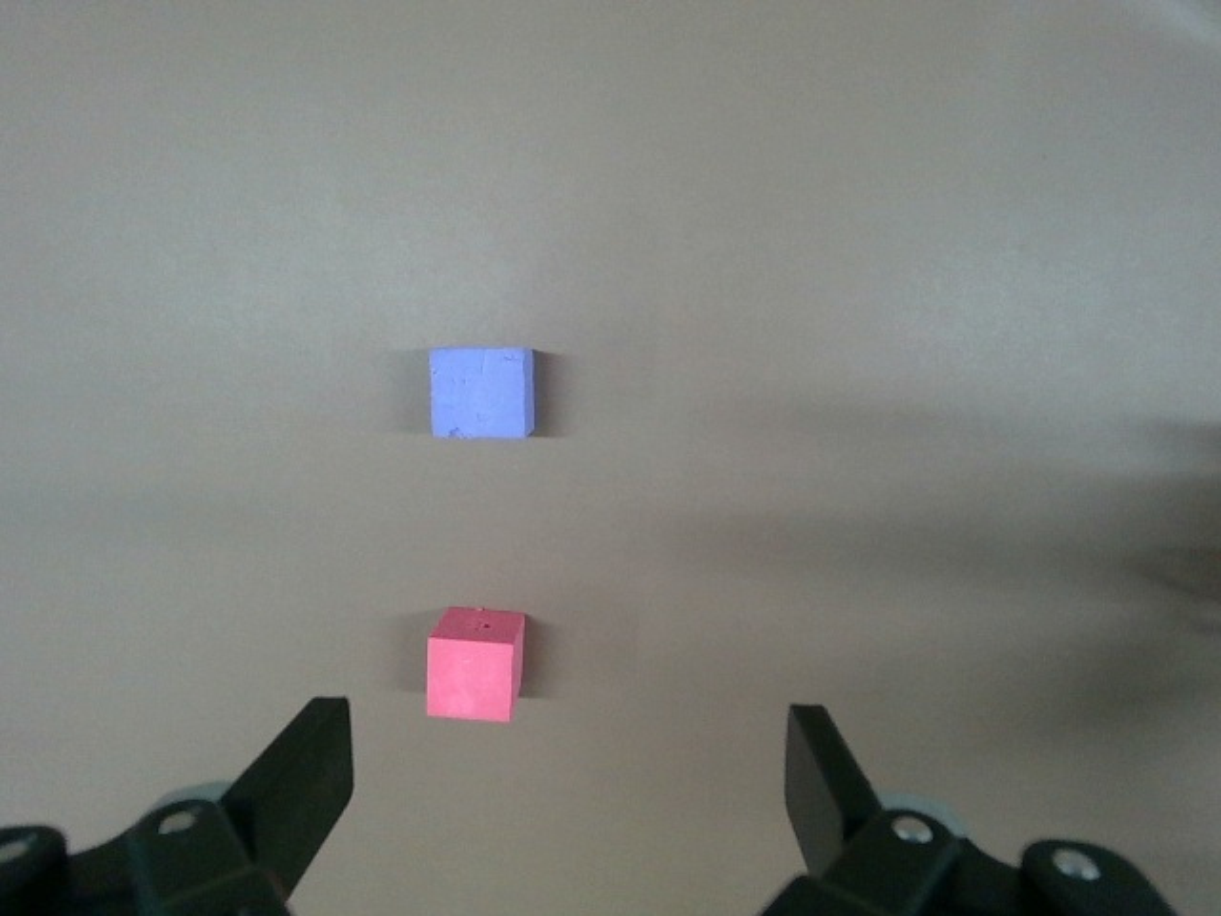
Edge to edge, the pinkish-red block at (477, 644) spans 6.5 centimetres.
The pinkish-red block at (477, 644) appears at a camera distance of 51.5 centimetres.
